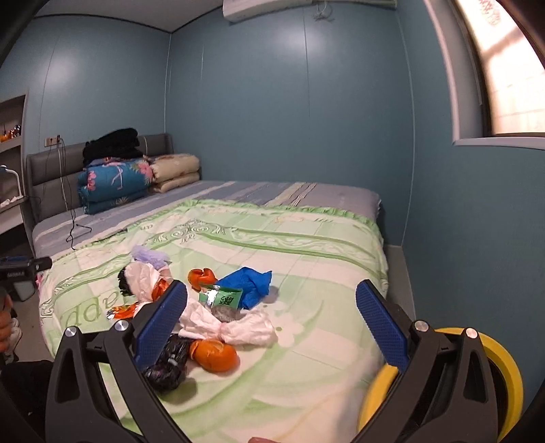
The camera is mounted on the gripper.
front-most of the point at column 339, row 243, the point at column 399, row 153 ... The point at column 339, row 243
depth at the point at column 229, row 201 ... 1.22 m
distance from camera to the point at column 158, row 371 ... 0.17 m
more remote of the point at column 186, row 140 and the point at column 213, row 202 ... The point at column 186, row 140
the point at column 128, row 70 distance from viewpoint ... 1.51 m
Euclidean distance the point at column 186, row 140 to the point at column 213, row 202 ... 1.52 m
